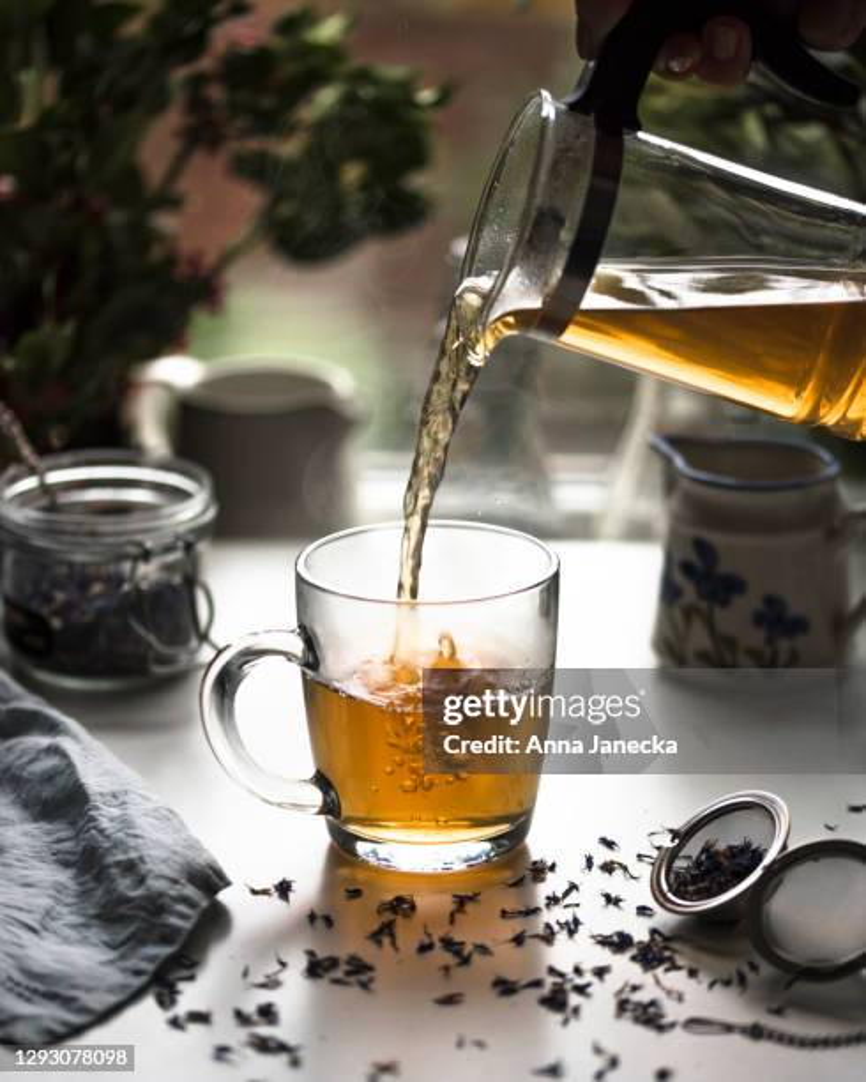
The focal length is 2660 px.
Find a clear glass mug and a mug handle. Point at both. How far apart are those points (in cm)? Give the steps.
Clear glass mug: pixel (384, 688), depth ~ 80.5 cm
Mug handle: pixel (230, 734), depth ~ 82.0 cm
Offset across the image ~ 5.0 cm
Depth offset = 82.0 - 80.5 = 1.5 cm
Total distance = sqrt(offset across the image**2 + depth offset**2) = sqrt(5.0**2 + 1.5**2) = 5.2 cm
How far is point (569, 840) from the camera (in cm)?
85.7
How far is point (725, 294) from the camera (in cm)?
78.6
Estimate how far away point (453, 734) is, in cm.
80.1
